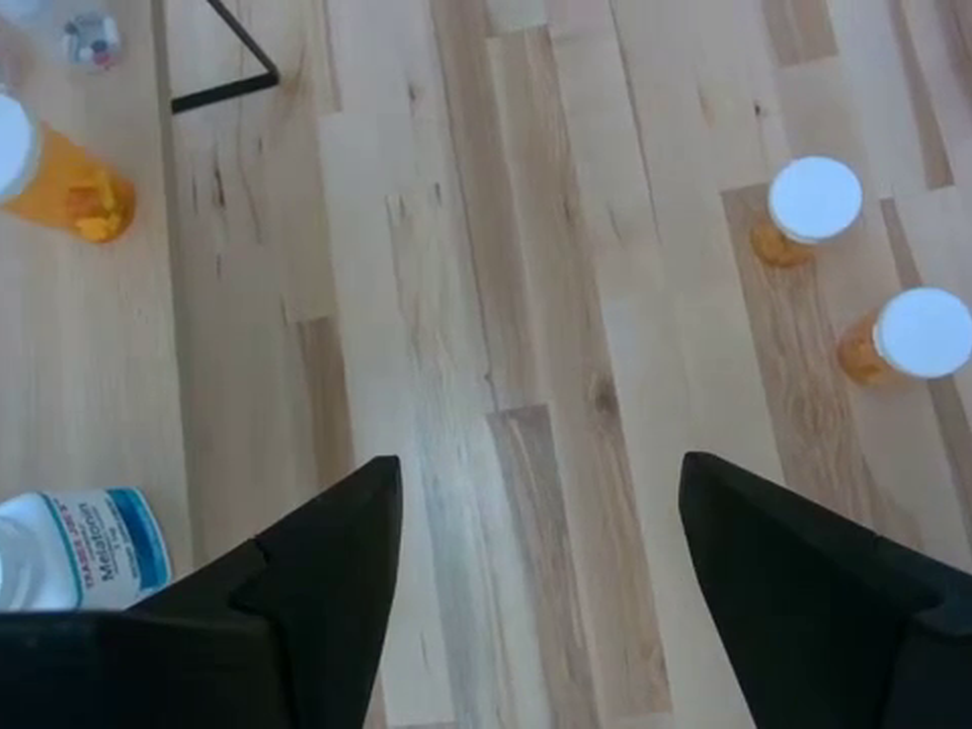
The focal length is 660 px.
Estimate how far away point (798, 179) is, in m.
0.347
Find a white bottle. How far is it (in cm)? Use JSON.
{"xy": [61, 553], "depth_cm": 23.2}
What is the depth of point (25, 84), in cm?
34.4
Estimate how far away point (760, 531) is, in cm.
8.0
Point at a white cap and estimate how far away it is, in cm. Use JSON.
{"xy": [926, 331], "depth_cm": 32.2}
